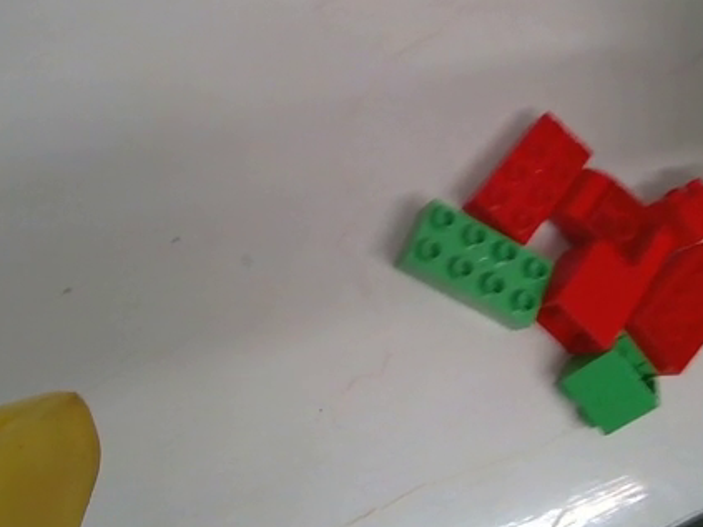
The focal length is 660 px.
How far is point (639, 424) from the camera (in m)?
0.305
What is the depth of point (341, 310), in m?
0.280
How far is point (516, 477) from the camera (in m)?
0.281
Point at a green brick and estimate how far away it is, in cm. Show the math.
Pixel: (454, 253)
Opposite edges: (413, 231), (541, 298)
Size in the image = √((541 - 413)² + (298 - 231)²) = 144 px
Actual size ≈ 6.4 cm
Depth = focal length × actual size / size in the image = 660 × 6.4 / 144 = 29.3 cm
